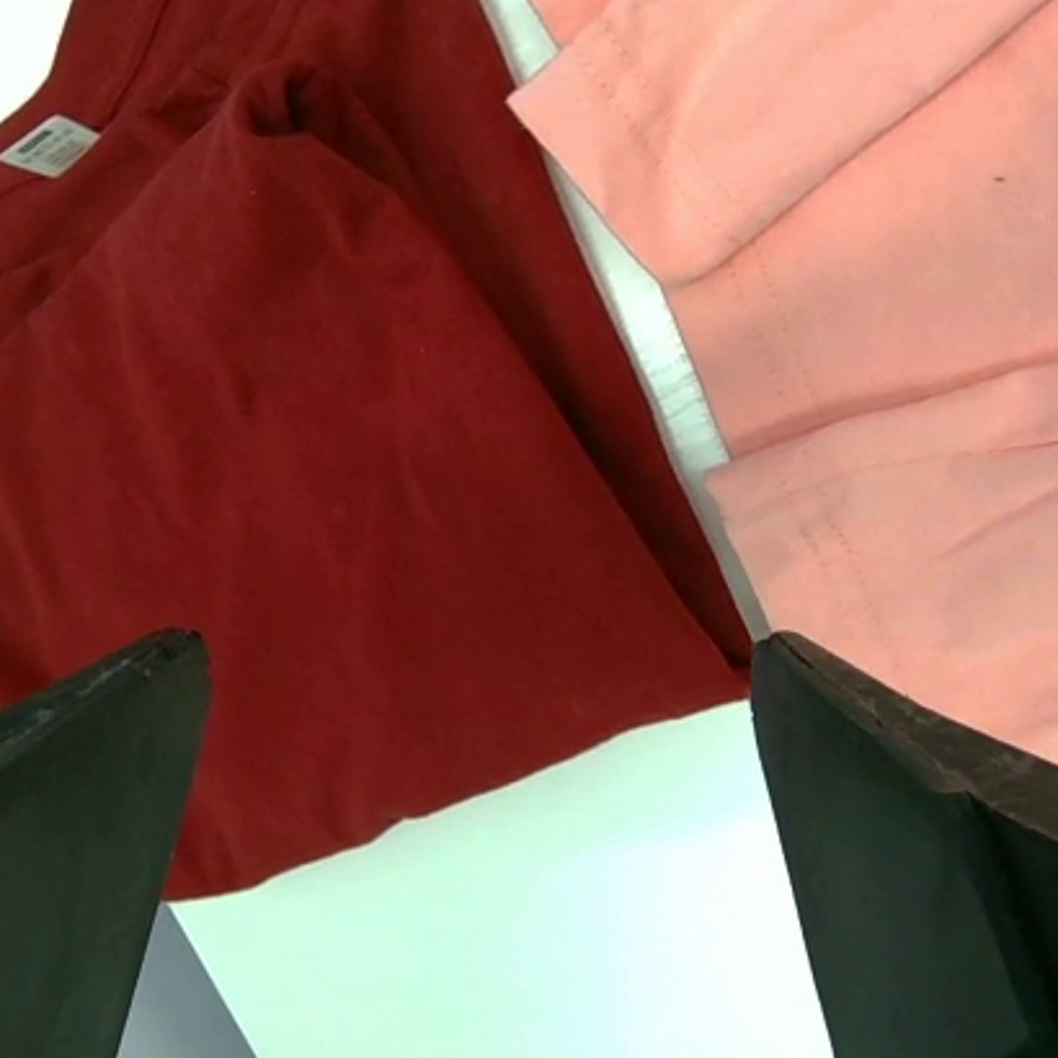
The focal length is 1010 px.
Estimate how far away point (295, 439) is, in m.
0.280
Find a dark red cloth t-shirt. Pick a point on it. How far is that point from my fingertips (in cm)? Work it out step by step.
Where the fingertips would meet: pixel (470, 638), depth ~ 14.9 cm
Dark red cloth t-shirt: pixel (272, 414), depth ~ 28.0 cm
Forward = object depth - fingertip depth = 28.0 - 14.9 = 13.1 cm
Right of the fingertips ~ -6.0 cm
Down from the fingertips ~ -4.8 cm
Straight-line distance = sqrt(forward**2 + right**2 + down**2) = sqrt(13.1**2 + (-6.0)**2 + (-4.8)**2) = 15.2 cm
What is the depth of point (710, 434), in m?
0.245
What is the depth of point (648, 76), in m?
0.208
